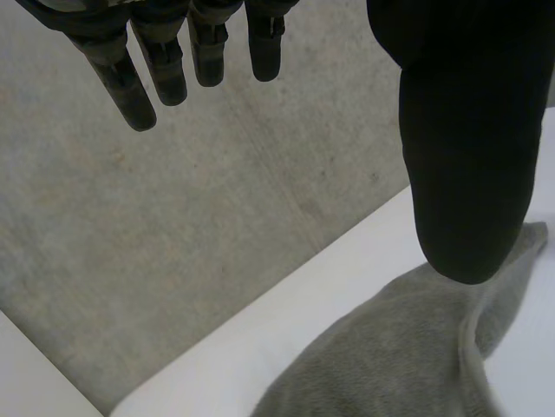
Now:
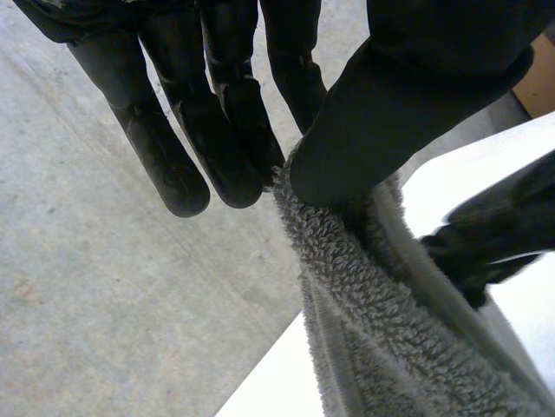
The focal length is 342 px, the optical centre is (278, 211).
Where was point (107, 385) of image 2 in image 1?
[175, 252]
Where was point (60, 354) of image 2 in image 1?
[141, 218]
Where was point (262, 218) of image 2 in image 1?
[332, 137]
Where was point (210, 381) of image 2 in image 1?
[258, 271]
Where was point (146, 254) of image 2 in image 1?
[223, 147]
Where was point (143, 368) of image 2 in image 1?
[205, 246]
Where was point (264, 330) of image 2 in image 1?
[312, 240]
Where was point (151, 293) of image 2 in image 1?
[222, 184]
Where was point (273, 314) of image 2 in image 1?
[323, 227]
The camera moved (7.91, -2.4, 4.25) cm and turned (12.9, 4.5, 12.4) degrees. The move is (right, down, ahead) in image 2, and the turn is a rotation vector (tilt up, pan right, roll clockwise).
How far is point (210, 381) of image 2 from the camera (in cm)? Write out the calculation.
Match in image 1: (258, 271)
Lens distortion: small
Without the rotation = (258, 271) rotated by (-12.9, -4.5, -12.4) degrees = (252, 361)
Shift in x = 252 - 210 = 42 px
Pixels from centre = 252 - 278 = -26 px
Depth = (focal length · move right - pixels from centre · move ahead) / shift = (342 · 7.91 - (-26) · 4.25) / 42 = (2705.22 - (-110.5)) / 42 = 2815.72 / 42 = 67.0 cm
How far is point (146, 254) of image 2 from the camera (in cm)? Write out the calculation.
Match in image 1: (223, 147)
Lens distortion: small
Without the rotation = (223, 147) rotated by (-12.9, -4.5, -12.4) degrees = (192, 240)
Shift in x = 192 - 146 = 46 px
Pixels from centre = 192 - 278 = -86 px
Depth = (focal length · move right - pixels from centre · move ahead) / shift = (342 · 7.91 - (-86) · 4.25) / 46 = (2705.22 - (-365.5)) / 46 = 3070.72 / 46 = 66.8 cm
